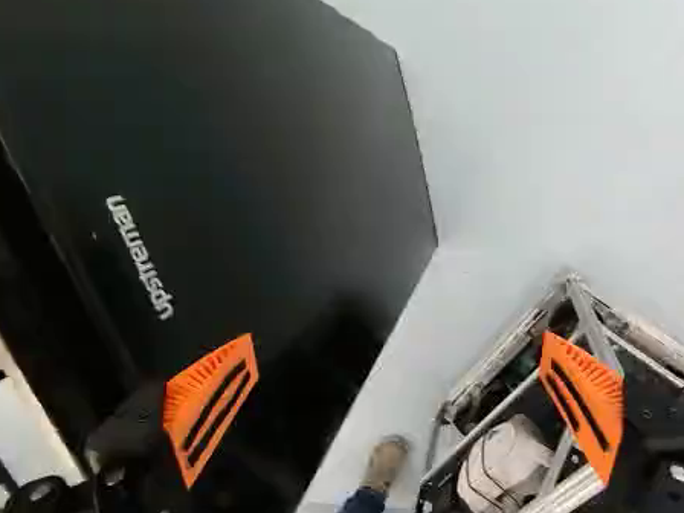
The spot at pixel x=452, y=6 sits 28.8 inches from the camera.
In the real scene, the spot at pixel x=648, y=5 and the spot at pixel x=530, y=425 are separated by 31.3 inches, point to point.
The spot at pixel x=648, y=5 appears at a camera distance of 23.3 inches.
The range offset of the spot at pixel x=350, y=435 beyond the spot at pixel x=652, y=12 is 25.2 inches.
Between the spot at pixel x=329, y=475 and the spot at pixel x=481, y=170, the object deeper in the scene is the spot at pixel x=329, y=475.
